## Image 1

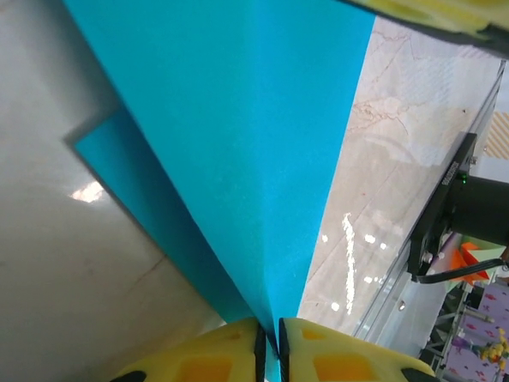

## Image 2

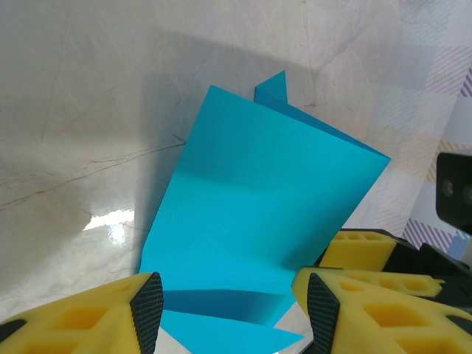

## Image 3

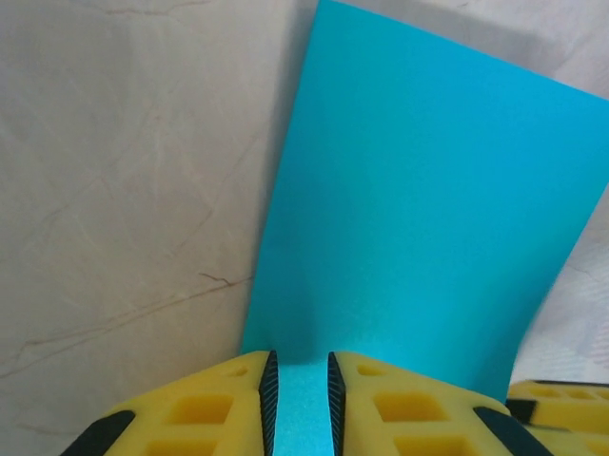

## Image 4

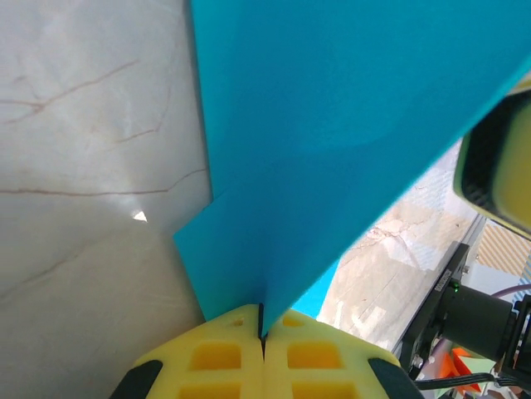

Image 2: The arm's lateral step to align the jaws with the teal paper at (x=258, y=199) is 1.1 cm to the right.
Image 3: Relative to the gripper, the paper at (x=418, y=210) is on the right.
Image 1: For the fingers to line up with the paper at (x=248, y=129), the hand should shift 0.5 cm to the left.
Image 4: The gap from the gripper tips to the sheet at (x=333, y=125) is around 6.0 cm.
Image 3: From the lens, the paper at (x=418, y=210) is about 10.3 cm away.
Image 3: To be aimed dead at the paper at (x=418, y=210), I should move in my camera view up.
